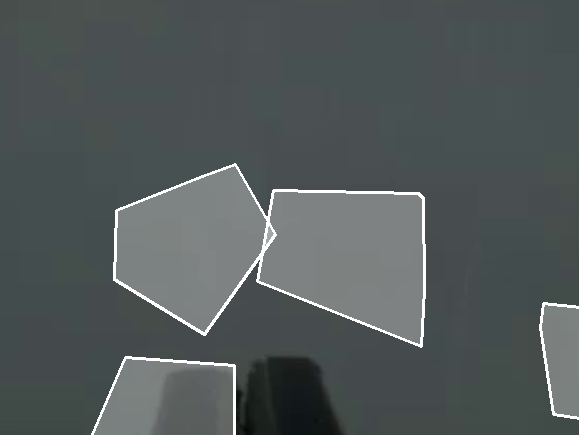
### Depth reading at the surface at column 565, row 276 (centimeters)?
38.7 cm.

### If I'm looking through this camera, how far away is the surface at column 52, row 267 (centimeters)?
38.6 cm.

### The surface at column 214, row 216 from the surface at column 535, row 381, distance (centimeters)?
10.8 cm.

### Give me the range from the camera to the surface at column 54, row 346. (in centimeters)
36.9 cm.

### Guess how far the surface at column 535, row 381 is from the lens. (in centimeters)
36.6 cm.

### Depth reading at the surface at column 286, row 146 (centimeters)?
41.7 cm.

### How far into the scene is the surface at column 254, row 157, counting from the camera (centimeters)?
41.3 cm.

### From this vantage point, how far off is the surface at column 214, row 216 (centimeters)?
39.9 cm.

